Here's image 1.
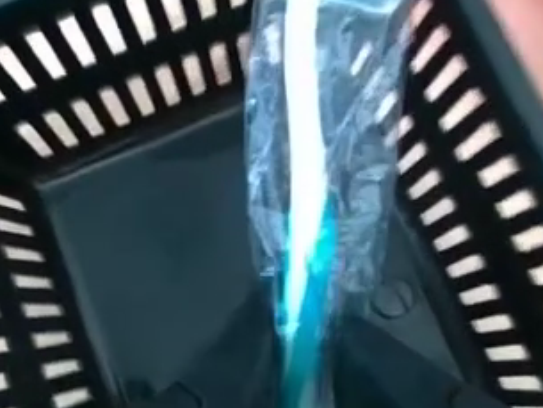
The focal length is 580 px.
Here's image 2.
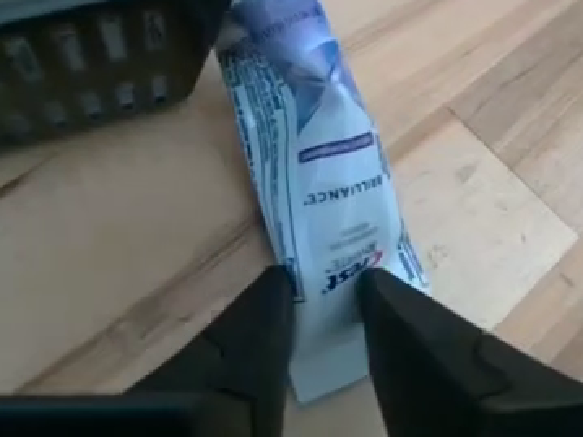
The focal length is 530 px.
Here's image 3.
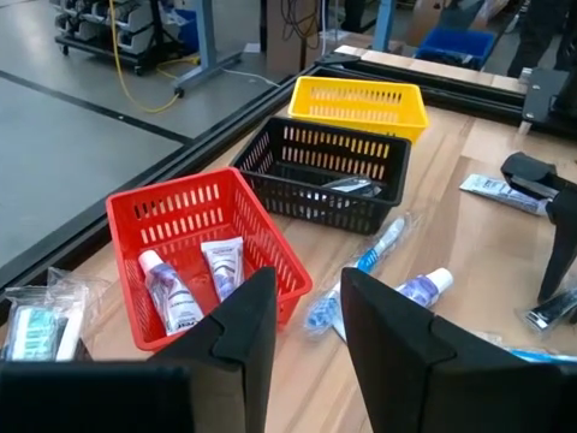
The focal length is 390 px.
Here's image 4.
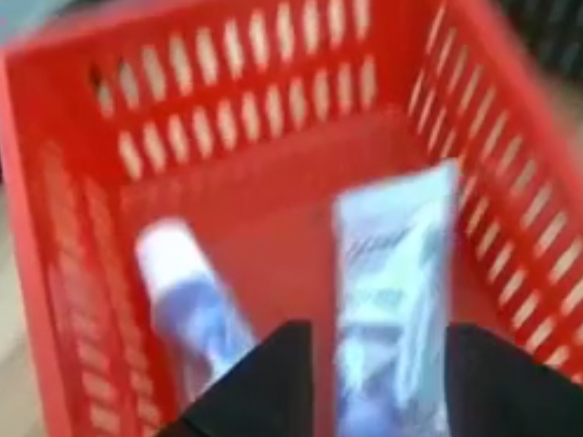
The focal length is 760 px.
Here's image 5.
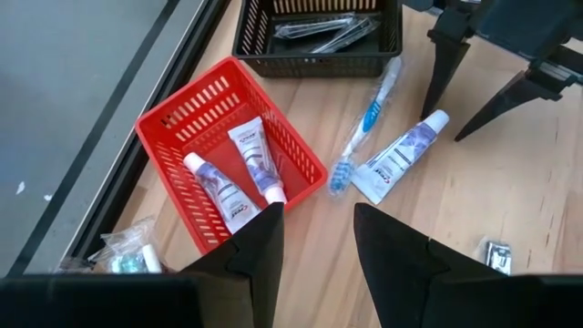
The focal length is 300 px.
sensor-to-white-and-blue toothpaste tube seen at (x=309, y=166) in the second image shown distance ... 10.0 centimetres
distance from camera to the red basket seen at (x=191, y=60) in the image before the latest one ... 19.1 centimetres
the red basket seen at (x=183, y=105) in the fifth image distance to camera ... 27.9 centimetres
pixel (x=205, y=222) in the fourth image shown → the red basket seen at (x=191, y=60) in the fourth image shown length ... 4.5 centimetres
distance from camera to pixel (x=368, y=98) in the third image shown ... 51.4 centimetres
